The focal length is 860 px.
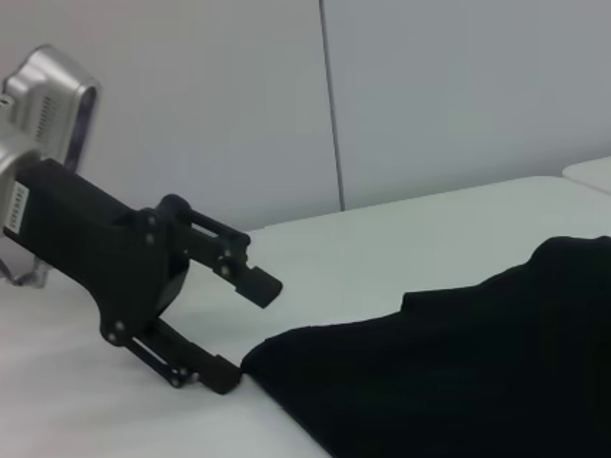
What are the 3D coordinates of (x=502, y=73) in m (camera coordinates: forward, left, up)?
(0.797, -0.183, 0.144)

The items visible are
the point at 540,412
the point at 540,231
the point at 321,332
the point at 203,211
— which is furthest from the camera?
the point at 203,211

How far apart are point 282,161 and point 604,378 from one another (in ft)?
1.32

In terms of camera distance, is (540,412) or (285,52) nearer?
(540,412)

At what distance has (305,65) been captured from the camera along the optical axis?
29.28 inches

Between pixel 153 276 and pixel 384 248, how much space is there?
0.26 m

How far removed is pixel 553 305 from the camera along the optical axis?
0.51m

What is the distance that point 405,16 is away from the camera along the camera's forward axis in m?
0.76

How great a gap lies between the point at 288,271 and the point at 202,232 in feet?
0.64

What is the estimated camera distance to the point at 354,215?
75.8 centimetres

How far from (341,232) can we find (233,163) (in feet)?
0.38

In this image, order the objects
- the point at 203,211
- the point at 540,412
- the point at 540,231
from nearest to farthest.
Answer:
the point at 540,412 < the point at 540,231 < the point at 203,211

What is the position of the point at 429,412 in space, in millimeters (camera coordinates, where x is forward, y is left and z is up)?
(411, -60, -88)

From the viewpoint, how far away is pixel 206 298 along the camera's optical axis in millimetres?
607

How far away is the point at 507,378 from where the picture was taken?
0.43m

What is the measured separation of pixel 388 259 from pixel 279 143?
175 mm

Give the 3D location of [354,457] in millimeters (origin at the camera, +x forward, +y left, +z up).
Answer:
(384, -22, -102)

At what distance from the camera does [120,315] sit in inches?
17.83

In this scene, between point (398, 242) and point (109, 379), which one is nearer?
point (109, 379)

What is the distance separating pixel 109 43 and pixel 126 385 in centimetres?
31.3

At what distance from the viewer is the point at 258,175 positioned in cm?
76.1

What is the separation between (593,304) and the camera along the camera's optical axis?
0.51 m

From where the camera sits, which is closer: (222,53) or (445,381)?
(445,381)
